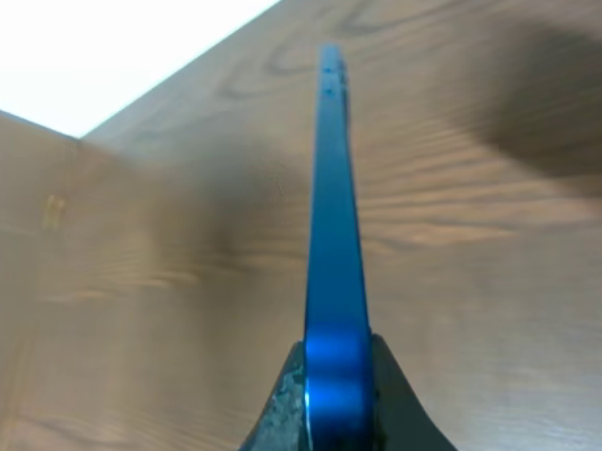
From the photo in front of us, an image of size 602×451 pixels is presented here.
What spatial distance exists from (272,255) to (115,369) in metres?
0.31

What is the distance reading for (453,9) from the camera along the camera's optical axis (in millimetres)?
346

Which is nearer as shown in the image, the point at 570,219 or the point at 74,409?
the point at 570,219

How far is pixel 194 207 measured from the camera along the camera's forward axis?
1.767 feet

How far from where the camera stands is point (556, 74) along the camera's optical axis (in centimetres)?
27.7

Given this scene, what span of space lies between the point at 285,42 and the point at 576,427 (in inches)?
17.77

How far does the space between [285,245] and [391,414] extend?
353 millimetres

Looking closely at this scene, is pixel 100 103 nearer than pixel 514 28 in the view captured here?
No

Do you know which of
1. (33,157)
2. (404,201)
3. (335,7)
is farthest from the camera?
(33,157)

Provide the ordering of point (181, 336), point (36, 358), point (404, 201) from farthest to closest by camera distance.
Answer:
1. point (36, 358)
2. point (181, 336)
3. point (404, 201)

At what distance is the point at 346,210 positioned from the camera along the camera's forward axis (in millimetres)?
90

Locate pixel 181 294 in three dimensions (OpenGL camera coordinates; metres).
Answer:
(-0.140, -0.082, -0.515)

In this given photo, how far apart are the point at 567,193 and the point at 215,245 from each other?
1.160 feet

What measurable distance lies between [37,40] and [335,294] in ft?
2.51

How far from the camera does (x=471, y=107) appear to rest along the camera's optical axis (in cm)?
31.4

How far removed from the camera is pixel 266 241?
43.7cm

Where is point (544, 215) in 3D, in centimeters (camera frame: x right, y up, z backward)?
(15.5, 0.6, -26.3)

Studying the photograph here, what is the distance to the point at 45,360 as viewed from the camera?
73.2 centimetres

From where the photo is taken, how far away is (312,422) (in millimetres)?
65

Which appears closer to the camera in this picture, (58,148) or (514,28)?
(514,28)

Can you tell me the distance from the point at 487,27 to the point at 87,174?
2.385 feet

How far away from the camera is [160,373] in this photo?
0.51 meters

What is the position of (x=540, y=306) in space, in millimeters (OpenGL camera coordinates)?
(147, -50, -254)
